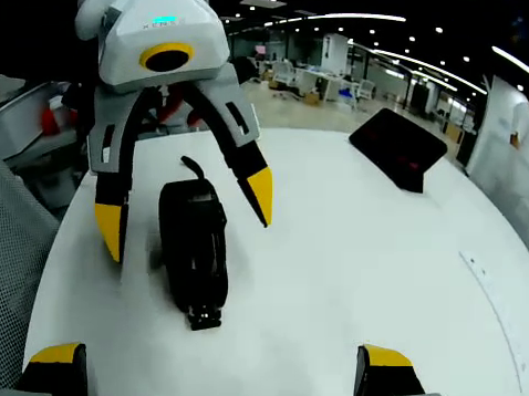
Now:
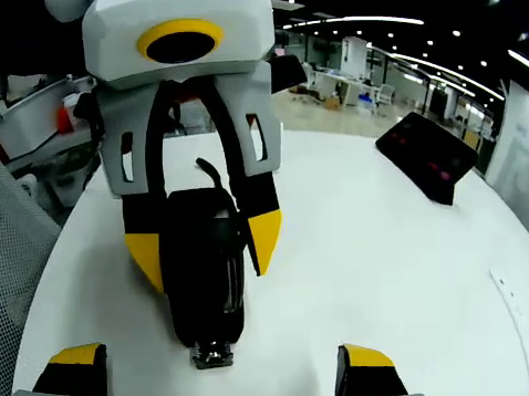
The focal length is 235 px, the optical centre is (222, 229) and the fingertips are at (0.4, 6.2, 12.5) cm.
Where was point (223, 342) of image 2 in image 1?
[212, 305]
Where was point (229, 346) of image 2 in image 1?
[217, 309]
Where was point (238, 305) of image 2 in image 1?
[222, 271]
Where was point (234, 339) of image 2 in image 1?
[220, 302]
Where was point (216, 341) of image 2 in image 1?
[207, 307]
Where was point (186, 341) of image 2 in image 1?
[181, 305]
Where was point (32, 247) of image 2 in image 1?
[34, 242]
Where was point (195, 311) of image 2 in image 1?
[189, 280]
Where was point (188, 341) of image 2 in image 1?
[183, 305]
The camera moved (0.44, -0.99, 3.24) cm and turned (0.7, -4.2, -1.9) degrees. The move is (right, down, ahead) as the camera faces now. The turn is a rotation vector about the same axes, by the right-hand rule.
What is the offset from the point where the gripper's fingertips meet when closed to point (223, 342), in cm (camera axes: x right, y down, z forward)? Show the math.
In image 1: (212, 305)
Lens distortion: too large to triangulate
Estimated depth ~ 13.7 cm
Right of the camera ~ 0.1 cm
Down from the camera ~ 7.2 cm
Offset = (right, down, depth) - fingertips = (0.1, 7.2, 13.7) - (0.4, 6.2, 12.5) = (-0.3, 1.0, 1.2) cm
Between the fingers? maybe
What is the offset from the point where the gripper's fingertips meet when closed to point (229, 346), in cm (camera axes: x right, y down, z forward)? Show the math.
In image 1: (217, 309)
Lens distortion: too large to triangulate
Estimated depth ~ 13.8 cm
Right of the camera ~ 0.5 cm
Down from the camera ~ 7.5 cm
Offset = (right, down, depth) - fingertips = (0.5, 7.5, 13.8) - (0.4, 6.2, 12.5) = (0.1, 1.3, 1.3) cm
Between the fingers? maybe
